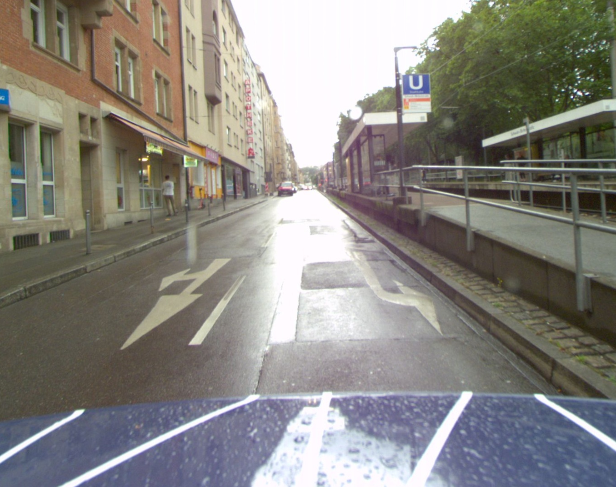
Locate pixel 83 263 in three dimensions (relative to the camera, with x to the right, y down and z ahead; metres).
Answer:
(-4.41, 0.34, 8.59)

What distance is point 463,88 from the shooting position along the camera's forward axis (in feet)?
90.9

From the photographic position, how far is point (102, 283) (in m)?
7.63

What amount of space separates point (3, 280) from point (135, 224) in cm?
890

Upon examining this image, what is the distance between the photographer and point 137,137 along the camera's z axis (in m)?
16.2

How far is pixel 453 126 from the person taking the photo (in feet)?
127

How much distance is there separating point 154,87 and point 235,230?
8.02m

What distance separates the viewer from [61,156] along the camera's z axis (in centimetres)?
1139

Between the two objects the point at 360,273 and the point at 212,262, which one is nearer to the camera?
the point at 360,273

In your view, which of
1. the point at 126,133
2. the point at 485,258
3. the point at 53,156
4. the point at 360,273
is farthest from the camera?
the point at 126,133

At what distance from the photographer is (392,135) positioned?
1653 centimetres

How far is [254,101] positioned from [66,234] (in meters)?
44.4

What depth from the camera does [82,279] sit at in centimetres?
774

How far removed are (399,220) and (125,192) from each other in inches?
419

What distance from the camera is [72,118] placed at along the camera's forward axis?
38.9 feet

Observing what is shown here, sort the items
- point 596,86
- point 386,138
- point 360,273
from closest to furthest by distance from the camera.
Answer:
point 360,273 < point 386,138 < point 596,86

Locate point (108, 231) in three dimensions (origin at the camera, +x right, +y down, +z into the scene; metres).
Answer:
(-6.47, -0.49, 13.96)

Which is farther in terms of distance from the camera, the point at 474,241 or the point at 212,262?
the point at 212,262

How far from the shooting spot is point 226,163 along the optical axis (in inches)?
1299

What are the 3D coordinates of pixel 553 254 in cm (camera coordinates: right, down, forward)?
(295, 12, 486)

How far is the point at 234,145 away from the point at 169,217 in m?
17.8

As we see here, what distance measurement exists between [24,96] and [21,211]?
9.10ft

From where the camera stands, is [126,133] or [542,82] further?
[542,82]
